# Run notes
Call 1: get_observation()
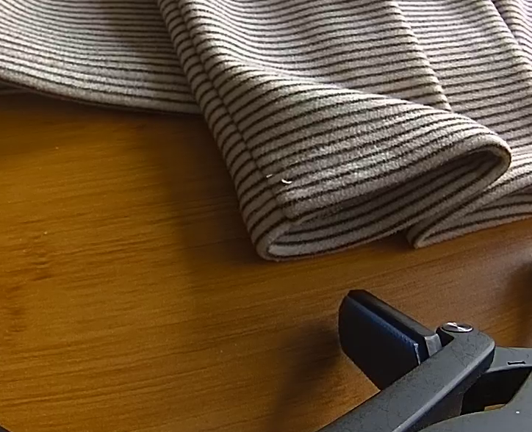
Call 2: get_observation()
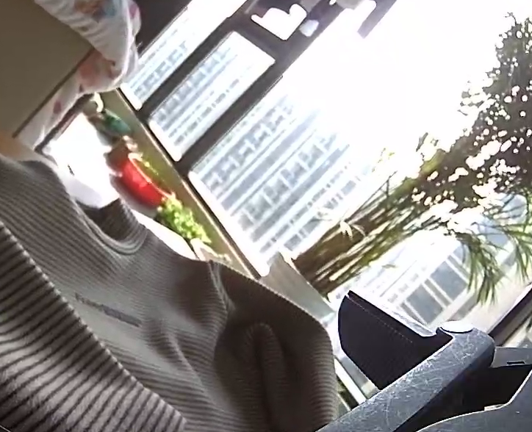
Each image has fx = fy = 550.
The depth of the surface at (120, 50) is 84.9cm.
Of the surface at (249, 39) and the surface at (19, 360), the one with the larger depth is the surface at (249, 39).
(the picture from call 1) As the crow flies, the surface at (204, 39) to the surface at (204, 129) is 3.2cm.
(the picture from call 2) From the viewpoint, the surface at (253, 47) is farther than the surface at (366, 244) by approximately 128.0cm.
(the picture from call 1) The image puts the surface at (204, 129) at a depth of 19.3cm.
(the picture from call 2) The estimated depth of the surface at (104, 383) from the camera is 19.2cm.
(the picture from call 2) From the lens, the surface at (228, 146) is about 324.5cm away.
